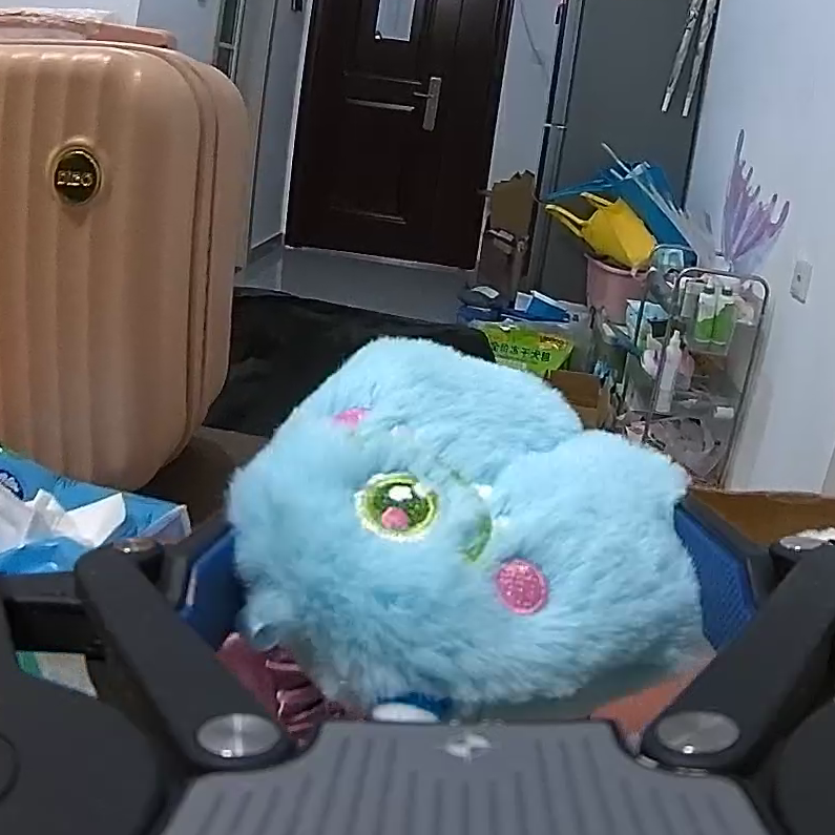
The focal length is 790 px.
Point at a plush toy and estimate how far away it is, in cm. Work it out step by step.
Position in the image: (442, 543)
Edges: (236, 534), (673, 521)
Size in the image = sqrt((673 - 236)^2 + (534 - 521)^2) = 437 px
Physical size ≈ 7.1 cm
Depth = focal length * physical size / size in the image = 790 * 7.1 / 437 = 12.8 cm
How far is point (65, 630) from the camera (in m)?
0.086
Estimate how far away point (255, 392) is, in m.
1.192
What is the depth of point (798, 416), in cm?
164.6
